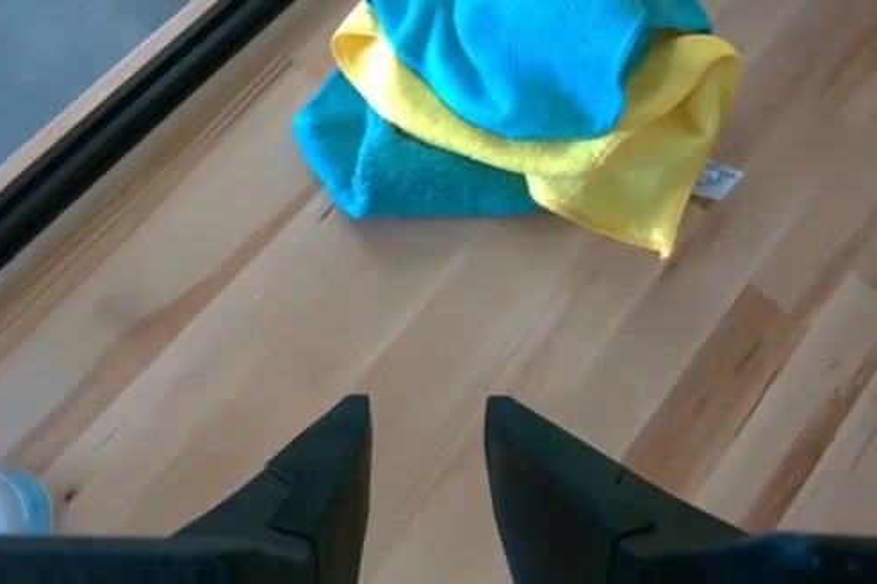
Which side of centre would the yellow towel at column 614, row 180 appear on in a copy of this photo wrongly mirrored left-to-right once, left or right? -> left
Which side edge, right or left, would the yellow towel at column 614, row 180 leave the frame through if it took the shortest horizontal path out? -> right
